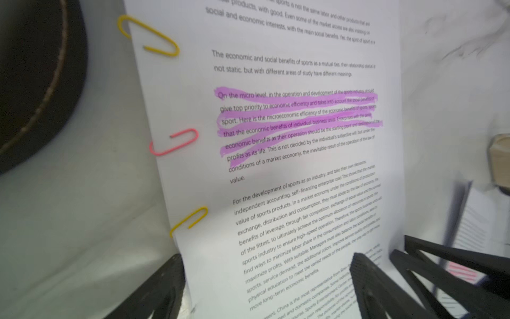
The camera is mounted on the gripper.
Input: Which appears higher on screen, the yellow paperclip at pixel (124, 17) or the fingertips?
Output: The yellow paperclip at pixel (124, 17).
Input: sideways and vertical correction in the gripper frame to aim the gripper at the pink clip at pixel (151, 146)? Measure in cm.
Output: Left by 5.4 centimeters, then up by 5.5 centimeters.
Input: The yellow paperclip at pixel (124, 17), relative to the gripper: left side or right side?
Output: Left.
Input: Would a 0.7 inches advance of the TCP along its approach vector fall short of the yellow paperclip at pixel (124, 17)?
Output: Yes.
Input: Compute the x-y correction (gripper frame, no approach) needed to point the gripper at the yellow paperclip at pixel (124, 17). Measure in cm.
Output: Left by 6.0 centimeters, then up by 10.5 centimeters.
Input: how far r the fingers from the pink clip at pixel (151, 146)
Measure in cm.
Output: 7.9 centimeters.
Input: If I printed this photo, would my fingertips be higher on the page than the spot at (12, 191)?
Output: No.
